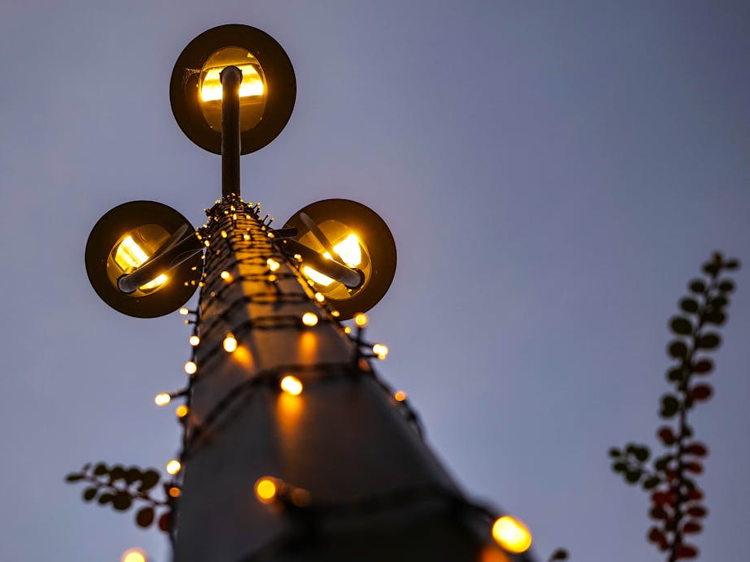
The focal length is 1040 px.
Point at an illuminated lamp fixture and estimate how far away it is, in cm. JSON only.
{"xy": [252, 90], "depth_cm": 480.8}
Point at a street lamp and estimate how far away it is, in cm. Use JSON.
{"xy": [143, 259], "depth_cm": 419.5}
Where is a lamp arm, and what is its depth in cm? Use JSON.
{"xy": [162, 260], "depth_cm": 387.9}
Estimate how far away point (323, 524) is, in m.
2.066
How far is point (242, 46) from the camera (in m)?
4.564
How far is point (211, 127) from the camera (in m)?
4.788
